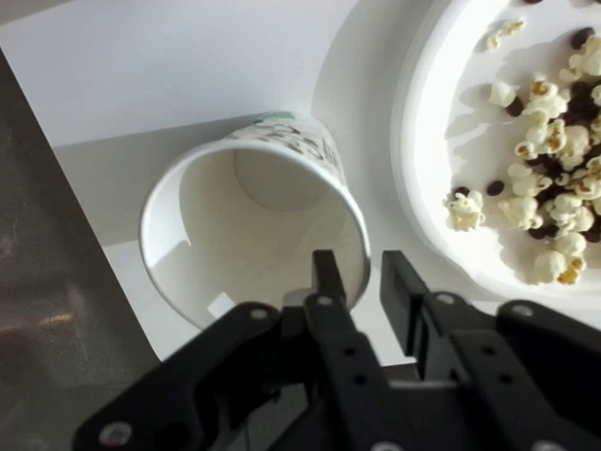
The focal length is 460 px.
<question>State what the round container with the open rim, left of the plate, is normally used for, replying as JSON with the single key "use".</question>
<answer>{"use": "holding drinks"}</answer>
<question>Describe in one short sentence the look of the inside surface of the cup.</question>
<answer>The inside of the cup is plain white and smooth.</answer>
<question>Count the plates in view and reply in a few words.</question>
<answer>One plate</answer>
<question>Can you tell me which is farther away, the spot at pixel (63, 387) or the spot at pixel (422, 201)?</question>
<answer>The spot at pixel (63, 387)</answer>
